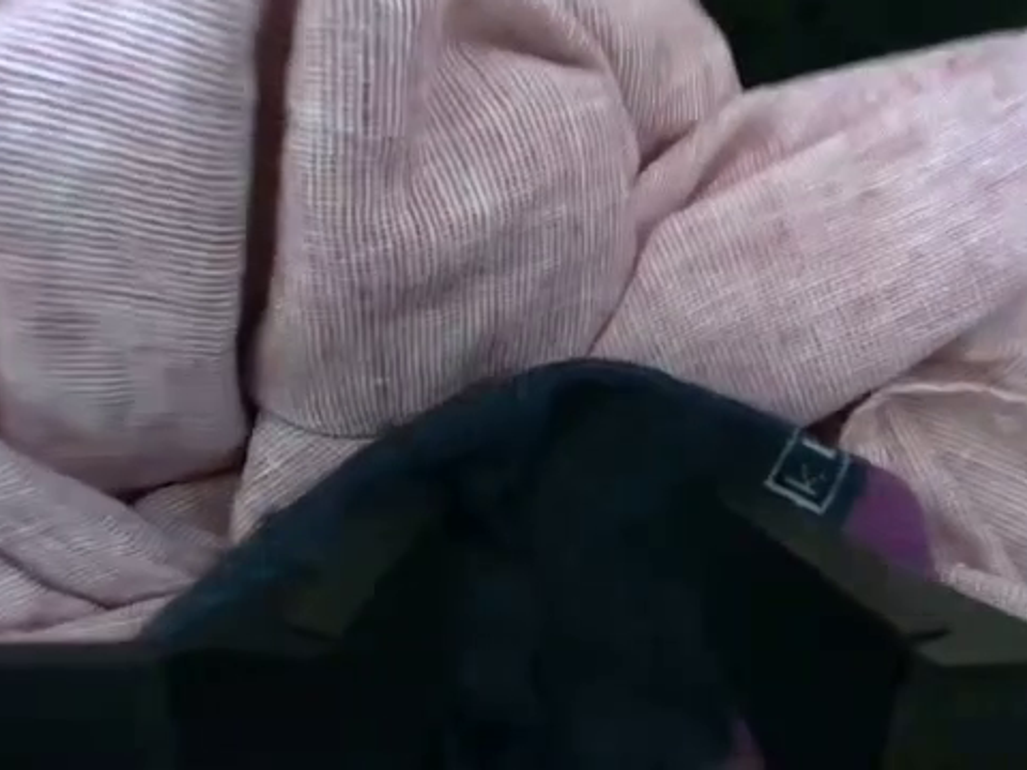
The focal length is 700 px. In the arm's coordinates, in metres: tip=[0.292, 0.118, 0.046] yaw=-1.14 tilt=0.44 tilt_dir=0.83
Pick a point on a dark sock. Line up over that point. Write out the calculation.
Dark sock: pixel (555, 533)
Where the gripper would land: (582, 505)
Error right in the image ≈ -0.003 m
Error up in the image ≈ -0.003 m
Image right, in the arm's axes = (cos(yaw), sin(yaw)) = (cos(-1.14), sin(-1.14)) = (0.418, -0.909)
Image up, in the arm's axes = (-sin(yaw), cos(yaw)) = (0.909, 0.418)
Move = error right × image right + error up × image up = -0.003 × (0.418, -0.909) + (-0.003) × (0.909, 0.418) = (-0.004, 0.001) m
Goal = tip + move = (0.292, 0.118) + (-0.004, 0.001) = (0.288, 0.119) m
Distance to move = √((-0.004)² + 0.001²) = 0.004 m
Lined up before the move (within 0.02 m)? 0.004 < 0.02, so yes
